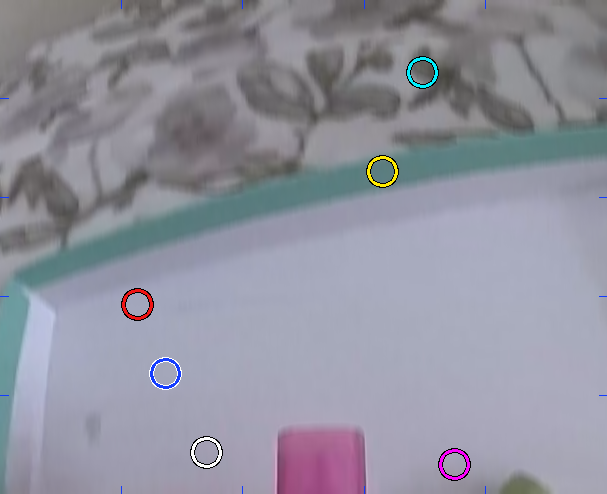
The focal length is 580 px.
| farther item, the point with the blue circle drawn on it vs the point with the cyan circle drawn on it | The point with the cyan circle drawn on it |
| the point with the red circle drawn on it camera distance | 23 cm |
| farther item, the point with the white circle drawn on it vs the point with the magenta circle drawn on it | The point with the white circle drawn on it |
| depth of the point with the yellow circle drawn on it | 20 cm |
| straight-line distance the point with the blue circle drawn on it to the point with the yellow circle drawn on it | 10 cm |
